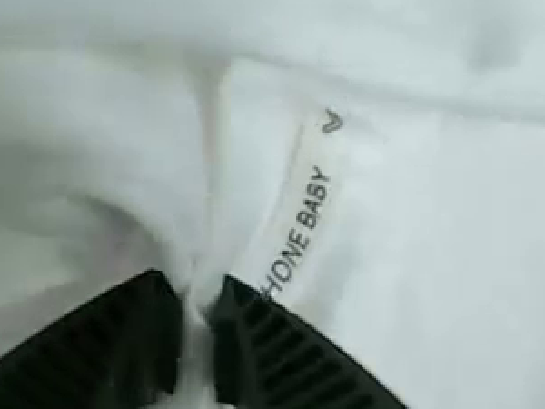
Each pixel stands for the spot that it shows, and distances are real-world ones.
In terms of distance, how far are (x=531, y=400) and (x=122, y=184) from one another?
0.099 meters

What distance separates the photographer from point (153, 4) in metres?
0.146

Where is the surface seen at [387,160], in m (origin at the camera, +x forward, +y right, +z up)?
(0.156, 0.022, 0.008)

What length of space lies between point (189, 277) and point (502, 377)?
7.5 cm

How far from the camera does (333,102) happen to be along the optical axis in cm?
15.0

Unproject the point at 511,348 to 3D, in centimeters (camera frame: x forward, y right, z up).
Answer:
(17.6, 5.0, -3.0)

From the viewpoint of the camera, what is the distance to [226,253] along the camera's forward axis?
0.145 meters

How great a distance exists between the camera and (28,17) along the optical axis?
14.4 centimetres

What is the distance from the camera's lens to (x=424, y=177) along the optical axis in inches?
6.29

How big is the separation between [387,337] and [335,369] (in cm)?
5.8

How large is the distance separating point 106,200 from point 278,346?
44mm

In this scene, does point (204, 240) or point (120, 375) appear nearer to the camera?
point (120, 375)

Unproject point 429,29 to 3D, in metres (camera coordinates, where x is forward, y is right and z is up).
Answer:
(0.151, 0.029, 0.032)

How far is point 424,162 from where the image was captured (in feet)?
0.521

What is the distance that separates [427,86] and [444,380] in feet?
0.207

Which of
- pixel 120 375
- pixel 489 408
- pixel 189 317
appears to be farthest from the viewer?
pixel 489 408

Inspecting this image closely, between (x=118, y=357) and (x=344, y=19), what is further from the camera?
(x=344, y=19)

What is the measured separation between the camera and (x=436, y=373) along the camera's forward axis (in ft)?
0.575

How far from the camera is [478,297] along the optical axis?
0.566 feet

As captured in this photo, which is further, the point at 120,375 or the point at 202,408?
the point at 202,408

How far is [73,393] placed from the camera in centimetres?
10.4

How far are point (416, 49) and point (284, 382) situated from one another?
0.234 ft

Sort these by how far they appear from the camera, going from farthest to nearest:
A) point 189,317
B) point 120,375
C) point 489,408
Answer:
1. point 489,408
2. point 189,317
3. point 120,375
